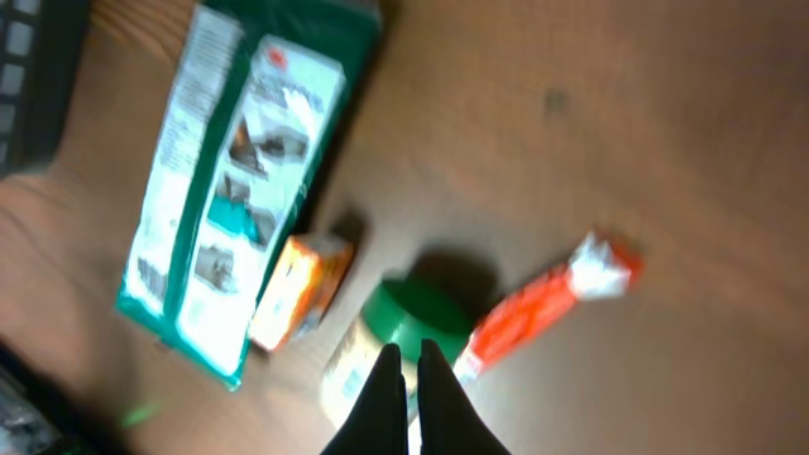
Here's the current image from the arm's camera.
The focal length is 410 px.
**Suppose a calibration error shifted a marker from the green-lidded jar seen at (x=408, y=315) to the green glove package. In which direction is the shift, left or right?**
left

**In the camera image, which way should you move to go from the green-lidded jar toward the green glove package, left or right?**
left

